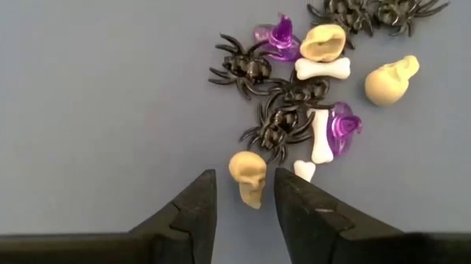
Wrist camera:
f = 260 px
Of the bone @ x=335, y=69 and the skull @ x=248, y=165, which would the gripper's fingertips have to travel farther to reach? bone
If the Halloween decoration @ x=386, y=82 stays put, which way does the skull go to reach it, right or left? right
If the gripper stays perfectly still, does the small purple trinket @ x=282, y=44 have to move to the right to line up with it? True or false? False.
would the gripper's fingertips end up short of the small purple trinket after going 5.4 centimetres forward? True or false? False.
